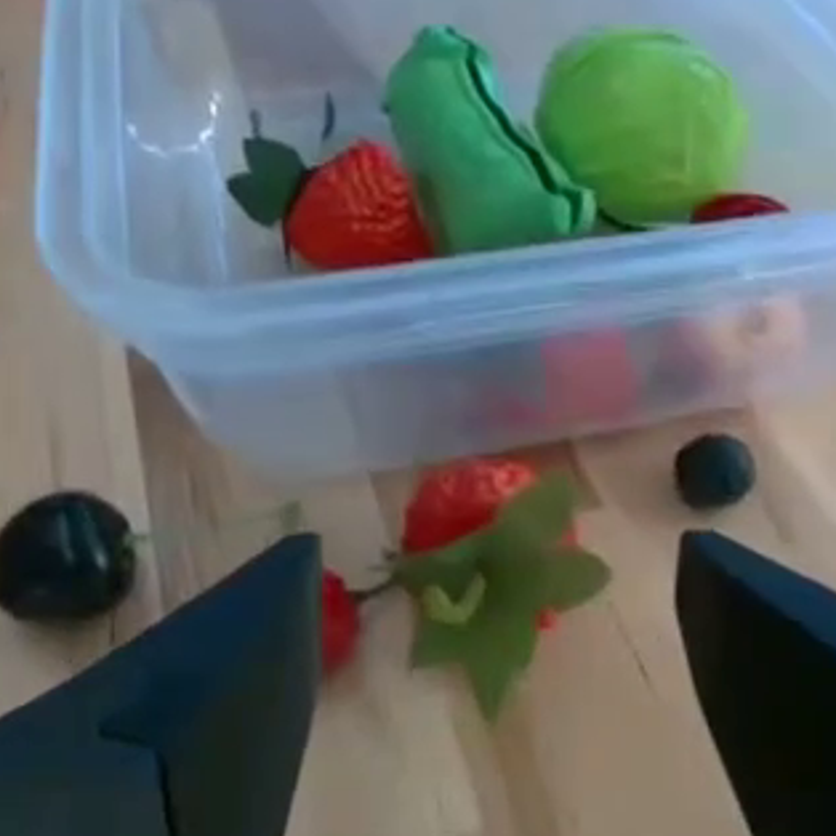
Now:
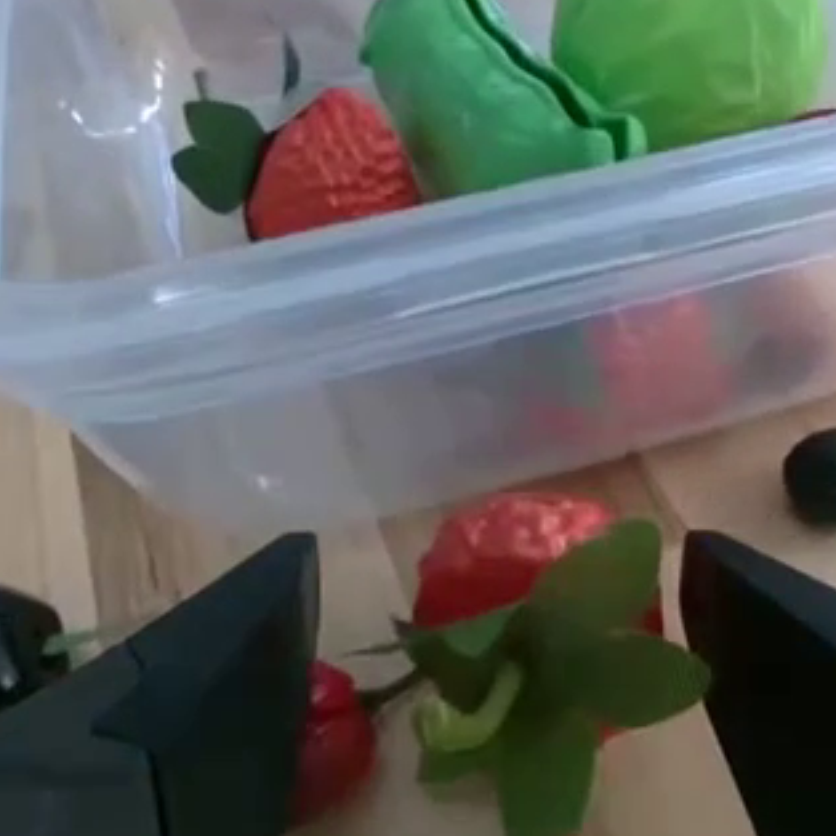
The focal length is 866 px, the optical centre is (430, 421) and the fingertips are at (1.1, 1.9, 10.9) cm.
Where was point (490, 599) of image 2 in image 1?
[460, 531]
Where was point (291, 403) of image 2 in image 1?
[324, 378]
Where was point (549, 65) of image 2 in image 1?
[531, 135]
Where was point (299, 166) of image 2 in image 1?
[331, 198]
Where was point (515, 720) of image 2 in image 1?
[481, 609]
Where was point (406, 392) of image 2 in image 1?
[407, 377]
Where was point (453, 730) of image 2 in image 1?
[450, 611]
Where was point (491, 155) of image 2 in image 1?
[477, 201]
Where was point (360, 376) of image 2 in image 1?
[374, 364]
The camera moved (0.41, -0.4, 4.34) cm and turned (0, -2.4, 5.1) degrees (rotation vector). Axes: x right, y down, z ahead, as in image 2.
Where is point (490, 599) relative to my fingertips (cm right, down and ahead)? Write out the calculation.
In image 1: (460, 531)
Lens distortion: small
With the camera's turn undone = (460, 531) rotated by (0, 2.4, -5.1) degrees = (506, 527)
Parallax in y = 527 - 599 = -72 px
Pixels from centre = 527 - 421 = 106 px
Depth = (focal length * move down - pixels from centre * move ahead) / parallax = (866 * (-0.4) - 106 * 4.34) / (-72) = (-346.4 - 460.04) / (-72) = -806.44 / (-72) = 11.2 cm
Right of the camera = (x - centre x) * depth / focal length = (490 - 430) * 11.2 / 866 = 0.8 cm
Down from the camera = (y - centre y) * depth / focal length = (599 - 421) * 11.2 / 866 = 2.3 cm
From the fingertips = (right, down, depth) - fingertips = (0.8, 2.3, 11.2) - (1.1, 1.9, 10.9) = (-0.3, 0.4, 0.3) cm
Is that point where the fingertips would close? yes
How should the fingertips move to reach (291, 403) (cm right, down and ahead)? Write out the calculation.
In image 1: (324, 378)
Lens distortion: small
With the camera's turn undone = (324, 378) rotated by (0, 2.4, -5.1) degrees = (357, 386)
Parallax in x = 357 - 291 = 66 px
Pixels from centre = 357 - 430 = -73 px
Depth = (focal length * move right - pixels from centre * move ahead) / parallax = (866 * 0.41 - (-73) * 4.34) / 66 = (355.06 - (-316.82)) / 66 = 671.88 / 66 = 10.2 cm
Right of the camera = (x - centre x) * depth / focal length = (291 - 430) * 10.2 / 866 = -1.6 cm
Down from the camera = (y - centre y) * depth / focal length = (403 - 421) * 10.2 / 866 = -0.2 cm
From the fingertips = (right, down, depth) - fingertips = (-1.6, -0.2, 10.2) - (1.1, 1.9, 10.9) = (-2.7, -2.1, -0.7) cm
Is that point where the fingertips would close? no
